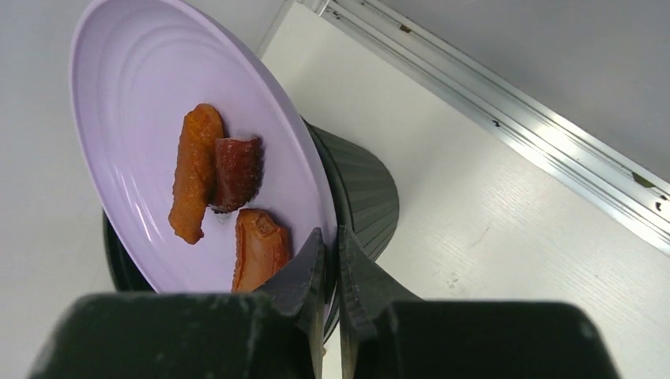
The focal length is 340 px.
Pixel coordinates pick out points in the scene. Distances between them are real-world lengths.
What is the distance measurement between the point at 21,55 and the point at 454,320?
0.568m

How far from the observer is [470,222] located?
43.9 cm

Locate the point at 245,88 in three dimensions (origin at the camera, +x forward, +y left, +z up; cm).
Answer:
(14.6, 3.9, 4.5)

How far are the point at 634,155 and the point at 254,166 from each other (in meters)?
0.426

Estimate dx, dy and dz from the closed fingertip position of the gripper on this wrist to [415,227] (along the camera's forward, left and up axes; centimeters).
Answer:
(31.8, -11.1, -3.0)

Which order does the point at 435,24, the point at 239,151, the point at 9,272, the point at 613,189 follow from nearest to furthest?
the point at 239,151 → the point at 613,189 → the point at 435,24 → the point at 9,272

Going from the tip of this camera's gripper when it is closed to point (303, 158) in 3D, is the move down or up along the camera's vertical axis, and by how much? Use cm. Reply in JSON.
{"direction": "up", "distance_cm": 3.0}

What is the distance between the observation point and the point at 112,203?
22.3cm

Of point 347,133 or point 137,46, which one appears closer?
point 137,46

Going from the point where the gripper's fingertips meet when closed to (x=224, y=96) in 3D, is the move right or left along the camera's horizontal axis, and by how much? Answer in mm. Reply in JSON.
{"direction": "left", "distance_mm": 49}

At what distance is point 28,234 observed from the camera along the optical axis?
0.491 meters

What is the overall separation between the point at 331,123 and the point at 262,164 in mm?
365

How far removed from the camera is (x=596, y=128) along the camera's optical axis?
0.381 m

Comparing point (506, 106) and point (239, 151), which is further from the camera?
point (506, 106)

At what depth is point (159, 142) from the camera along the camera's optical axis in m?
0.194

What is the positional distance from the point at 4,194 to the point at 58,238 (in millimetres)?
99

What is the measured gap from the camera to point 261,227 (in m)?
0.160

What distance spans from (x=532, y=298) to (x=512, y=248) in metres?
0.066

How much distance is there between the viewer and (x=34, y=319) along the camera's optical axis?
549 millimetres

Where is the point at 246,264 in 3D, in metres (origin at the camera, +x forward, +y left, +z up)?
(0.171, 0.045, -0.036)

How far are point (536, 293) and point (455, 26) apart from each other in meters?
0.345

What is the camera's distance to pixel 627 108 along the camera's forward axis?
366 millimetres

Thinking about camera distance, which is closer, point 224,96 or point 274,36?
point 224,96

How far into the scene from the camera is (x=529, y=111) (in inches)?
15.95

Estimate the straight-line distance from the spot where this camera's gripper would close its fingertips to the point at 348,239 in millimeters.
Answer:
27

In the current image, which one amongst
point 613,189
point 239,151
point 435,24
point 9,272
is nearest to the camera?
point 239,151

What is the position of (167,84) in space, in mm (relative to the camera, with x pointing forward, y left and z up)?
(171, 85, 55)
